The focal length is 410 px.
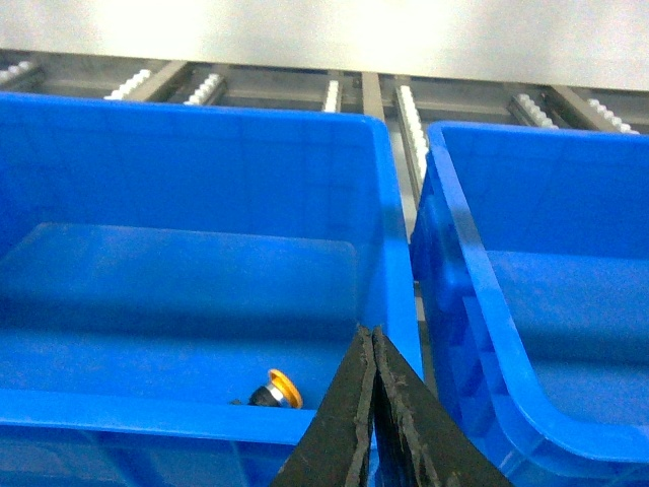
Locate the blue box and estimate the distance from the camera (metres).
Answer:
(204, 417), 0.160 metres

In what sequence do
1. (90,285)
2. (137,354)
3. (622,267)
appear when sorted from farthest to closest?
1. (622,267)
2. (90,285)
3. (137,354)

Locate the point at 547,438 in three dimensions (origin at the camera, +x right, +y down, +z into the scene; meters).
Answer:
(0.089, 0.076, 0.166)

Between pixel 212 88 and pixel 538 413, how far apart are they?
0.944m

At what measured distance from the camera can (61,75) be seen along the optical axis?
39.06 inches

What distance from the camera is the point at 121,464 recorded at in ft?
0.637

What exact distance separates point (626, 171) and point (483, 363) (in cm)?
33.7

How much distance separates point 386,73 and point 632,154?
0.674m

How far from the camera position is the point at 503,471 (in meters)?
0.209

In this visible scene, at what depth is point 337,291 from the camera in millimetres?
438

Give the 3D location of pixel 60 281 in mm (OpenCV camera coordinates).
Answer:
(-289, 31, 433)

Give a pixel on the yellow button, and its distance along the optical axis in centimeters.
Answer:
(276, 389), 31.7 centimeters

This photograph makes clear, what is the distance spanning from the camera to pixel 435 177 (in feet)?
1.176

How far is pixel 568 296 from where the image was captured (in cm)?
45.9

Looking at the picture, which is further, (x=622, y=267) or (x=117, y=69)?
(x=117, y=69)

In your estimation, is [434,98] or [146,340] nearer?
[146,340]

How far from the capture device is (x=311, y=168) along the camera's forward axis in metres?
0.428

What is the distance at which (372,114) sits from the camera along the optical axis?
2.597ft

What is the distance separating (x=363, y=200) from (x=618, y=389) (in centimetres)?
30.3
